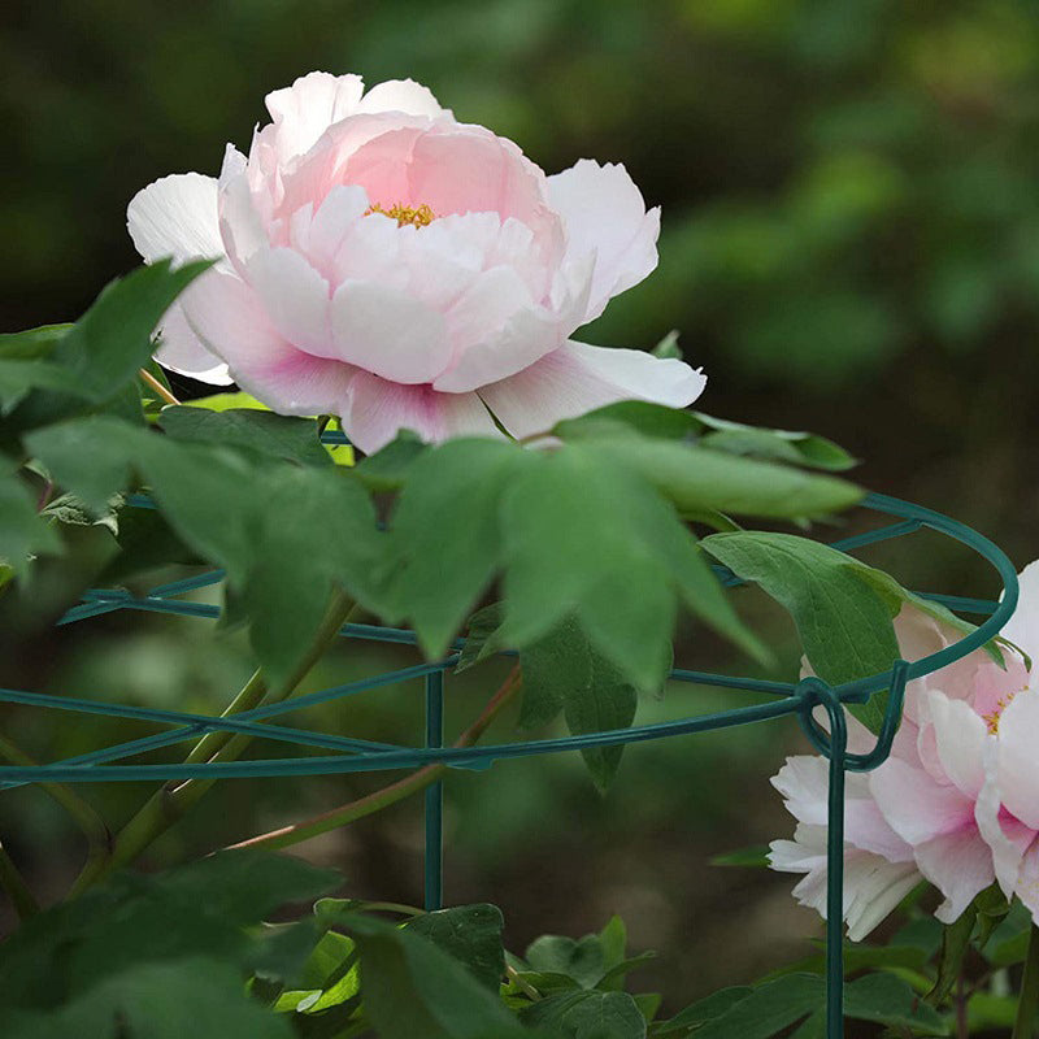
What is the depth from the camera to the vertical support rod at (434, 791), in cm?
188.2
